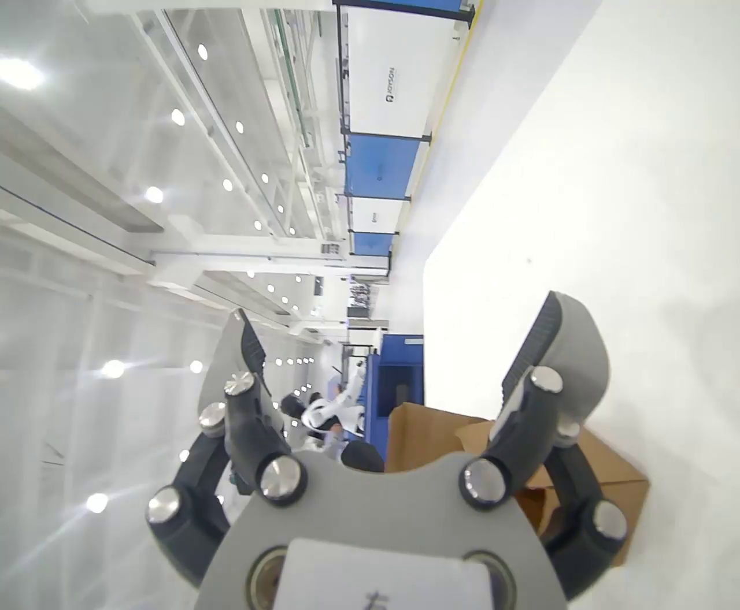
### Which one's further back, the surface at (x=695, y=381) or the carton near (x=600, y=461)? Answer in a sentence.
The carton near (x=600, y=461) lies farther out.

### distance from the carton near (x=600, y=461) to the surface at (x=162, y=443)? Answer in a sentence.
The distance is about 17.1 ft.

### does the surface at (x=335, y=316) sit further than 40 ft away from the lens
No.

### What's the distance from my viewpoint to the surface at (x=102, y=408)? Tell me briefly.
9.7 ft, roughly.

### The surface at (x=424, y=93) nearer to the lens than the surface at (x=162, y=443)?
Yes.

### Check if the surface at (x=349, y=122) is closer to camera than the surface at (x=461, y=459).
No.

